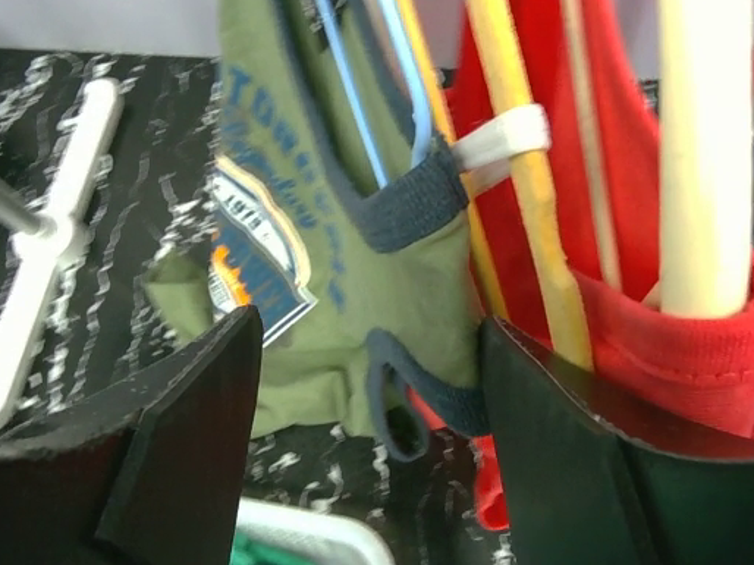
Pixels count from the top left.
Will a move to the left bring the gripper farther from the basket at pixel (343, 548)? Reply YES or NO. NO
To be horizontally centred in the wrist-camera photo, does the green fabric at pixel (250, 555) need to move right or left? right
